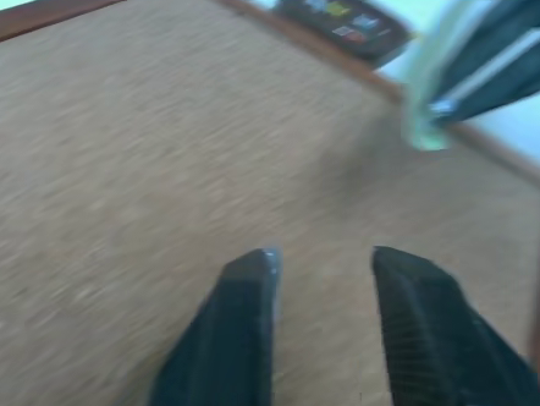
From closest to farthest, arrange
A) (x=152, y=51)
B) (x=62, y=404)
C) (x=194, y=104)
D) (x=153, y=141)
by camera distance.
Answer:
(x=62, y=404) → (x=153, y=141) → (x=194, y=104) → (x=152, y=51)

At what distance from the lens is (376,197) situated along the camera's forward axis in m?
0.22

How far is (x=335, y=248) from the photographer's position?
189 mm

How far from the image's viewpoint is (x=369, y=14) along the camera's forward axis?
1.212ft

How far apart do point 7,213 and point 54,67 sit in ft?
0.29

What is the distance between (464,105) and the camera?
163mm

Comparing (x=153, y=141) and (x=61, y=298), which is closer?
(x=61, y=298)

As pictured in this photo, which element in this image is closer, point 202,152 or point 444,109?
point 444,109

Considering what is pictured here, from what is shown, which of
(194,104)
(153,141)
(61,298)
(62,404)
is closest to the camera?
(62,404)

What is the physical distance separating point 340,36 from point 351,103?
0.09 m

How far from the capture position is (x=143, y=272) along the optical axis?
0.16m

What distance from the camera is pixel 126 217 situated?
173 mm

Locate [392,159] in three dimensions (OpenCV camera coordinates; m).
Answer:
(0.062, -0.022, 0.242)

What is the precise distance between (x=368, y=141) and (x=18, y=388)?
18.7 cm

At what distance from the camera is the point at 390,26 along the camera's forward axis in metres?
0.36

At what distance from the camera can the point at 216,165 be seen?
0.668ft

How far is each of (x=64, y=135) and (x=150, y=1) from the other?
0.13m

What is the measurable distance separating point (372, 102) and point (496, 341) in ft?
0.74

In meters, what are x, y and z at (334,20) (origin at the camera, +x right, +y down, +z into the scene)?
(0.046, -0.131, 0.346)

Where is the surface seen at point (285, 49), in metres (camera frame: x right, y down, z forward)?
(0.009, -0.092, 0.290)

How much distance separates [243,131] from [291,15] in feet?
0.49

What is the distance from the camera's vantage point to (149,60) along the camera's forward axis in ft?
0.80

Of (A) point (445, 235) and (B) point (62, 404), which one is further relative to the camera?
(A) point (445, 235)
